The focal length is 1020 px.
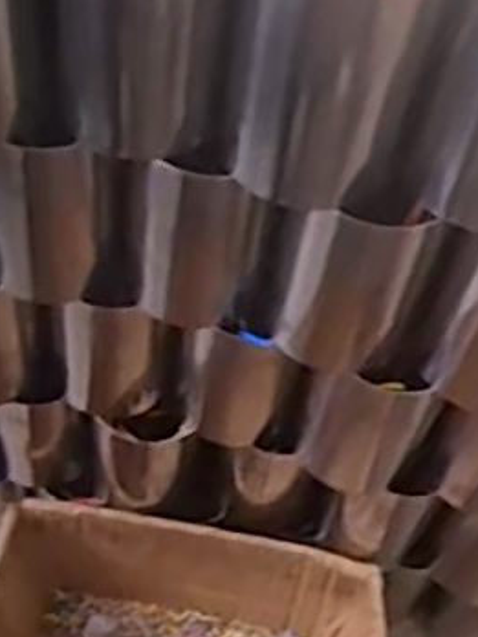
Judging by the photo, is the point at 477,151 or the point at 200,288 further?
the point at 200,288

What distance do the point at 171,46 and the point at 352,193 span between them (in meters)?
0.12

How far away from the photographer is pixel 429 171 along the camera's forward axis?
0.52 meters

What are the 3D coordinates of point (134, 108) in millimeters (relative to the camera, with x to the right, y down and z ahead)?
(-53, -105, 514)

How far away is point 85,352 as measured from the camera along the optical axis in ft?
2.27

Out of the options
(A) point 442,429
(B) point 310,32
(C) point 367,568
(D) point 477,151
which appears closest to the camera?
(B) point 310,32

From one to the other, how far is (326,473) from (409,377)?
13.4 cm

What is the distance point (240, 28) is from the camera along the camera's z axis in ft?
1.55

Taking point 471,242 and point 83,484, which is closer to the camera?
point 471,242

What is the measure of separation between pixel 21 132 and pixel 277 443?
1.021 feet

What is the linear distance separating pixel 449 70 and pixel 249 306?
0.21 meters

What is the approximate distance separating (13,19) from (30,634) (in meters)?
0.56

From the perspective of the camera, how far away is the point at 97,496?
844mm

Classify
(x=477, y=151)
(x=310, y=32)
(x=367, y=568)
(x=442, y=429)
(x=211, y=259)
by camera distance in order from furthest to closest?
(x=367, y=568) > (x=442, y=429) > (x=211, y=259) > (x=477, y=151) > (x=310, y=32)

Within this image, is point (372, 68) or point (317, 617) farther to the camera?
point (317, 617)

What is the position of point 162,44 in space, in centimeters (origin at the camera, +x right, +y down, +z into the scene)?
(-3.7, -13.0, 48.8)

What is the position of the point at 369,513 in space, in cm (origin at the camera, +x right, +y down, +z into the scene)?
(9.9, 15.0, 78.6)

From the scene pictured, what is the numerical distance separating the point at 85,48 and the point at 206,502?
0.42 m

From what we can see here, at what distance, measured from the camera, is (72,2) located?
472 millimetres

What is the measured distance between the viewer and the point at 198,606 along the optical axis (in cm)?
89.2

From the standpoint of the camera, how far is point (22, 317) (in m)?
0.66

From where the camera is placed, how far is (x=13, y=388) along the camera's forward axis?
718mm

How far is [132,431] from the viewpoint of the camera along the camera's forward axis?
0.75 metres
